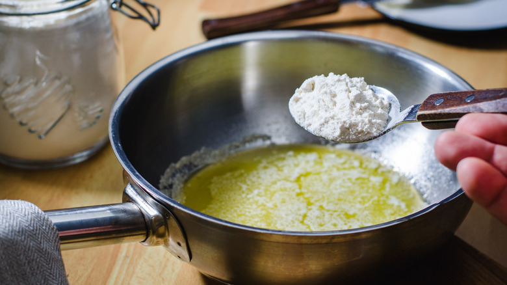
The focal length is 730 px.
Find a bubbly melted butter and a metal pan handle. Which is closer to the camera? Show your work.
Bubbly melted butter: at (300, 189), depth ~ 45.3 cm
Metal pan handle: at (121, 224), depth ~ 34.3 cm
Compare the depths: 34.3 < 45.3
Closer to the camera: metal pan handle
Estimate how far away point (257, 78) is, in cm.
50.8
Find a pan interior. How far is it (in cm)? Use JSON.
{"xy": [264, 94], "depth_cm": 51.3}
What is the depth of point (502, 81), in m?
0.565
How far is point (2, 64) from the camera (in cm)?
42.2
